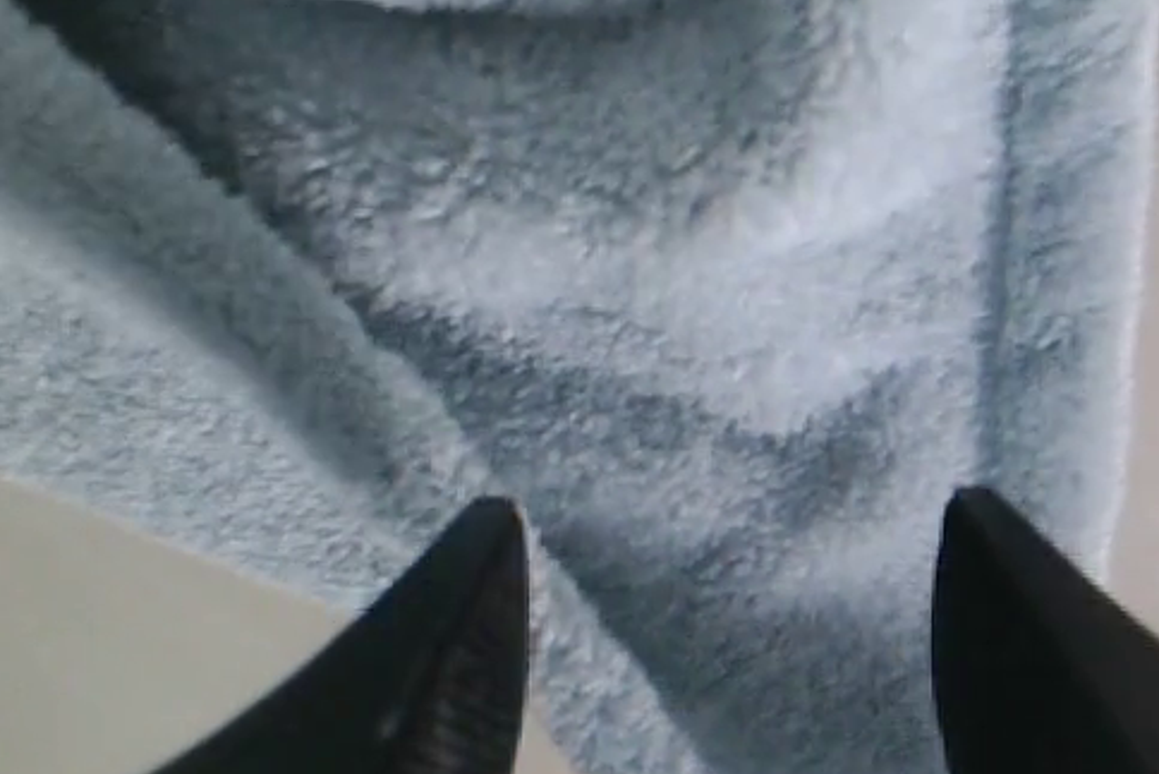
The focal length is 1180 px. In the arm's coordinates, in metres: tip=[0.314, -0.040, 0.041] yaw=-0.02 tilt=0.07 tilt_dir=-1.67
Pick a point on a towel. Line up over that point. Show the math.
Towel: pixel (611, 135)
Going straight down, the gripper lands at: (728, 372)
Error right in the image ~ -0.015 m
Error up in the image ~ 0.036 m
Image right, in the arm's axes = (cos(yaw), sin(yaw)) = (cos(-0.02), sin(-0.02)) = (1.000, -0.020)
Image up, in the arm's axes = (-sin(yaw), cos(yaw)) = (0.020, 1.000)
Move = error right * image right + error up * image up = -0.015 * (1.000, -0.020) + 0.036 * (0.020, 1.000) = (-0.014, 0.036) m
Target = tip + move = (0.314, -0.040) + (-0.014, 0.036) = (0.300, -0.004) m
Length of the move = sqrt((-0.014)**2 + 0.036**2) = 0.039 m
Already lined up (within 0.02 m)? 0.039 >= 0.02, so no
